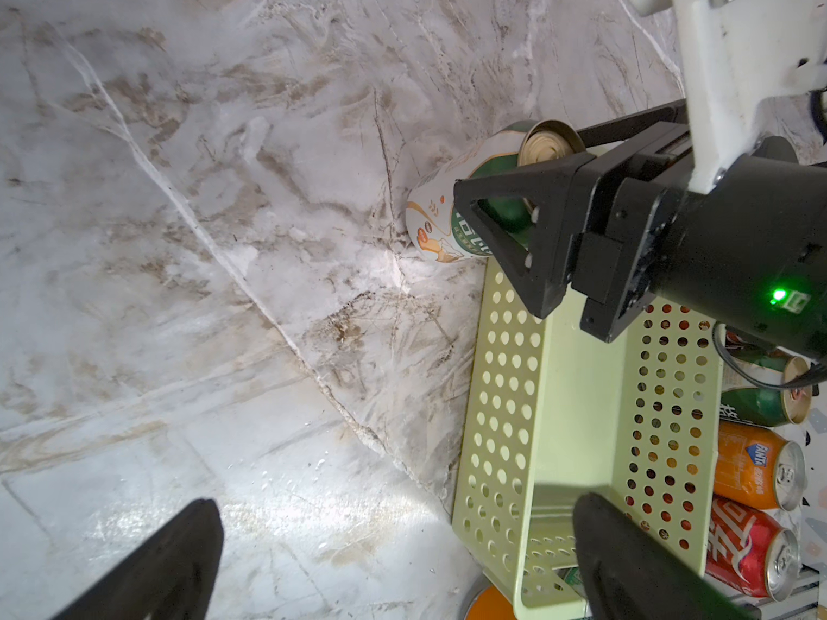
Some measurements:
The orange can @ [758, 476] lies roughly 36.2cm from the fingertips.
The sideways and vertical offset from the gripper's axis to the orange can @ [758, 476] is 29.3cm right and 15.8cm down.
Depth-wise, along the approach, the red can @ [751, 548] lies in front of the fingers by 11.7cm.
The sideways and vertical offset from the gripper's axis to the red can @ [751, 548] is 28.5cm right and 20.4cm down.
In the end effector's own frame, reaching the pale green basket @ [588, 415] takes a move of 18.8cm right, 16.0cm down and 21.3cm forward.
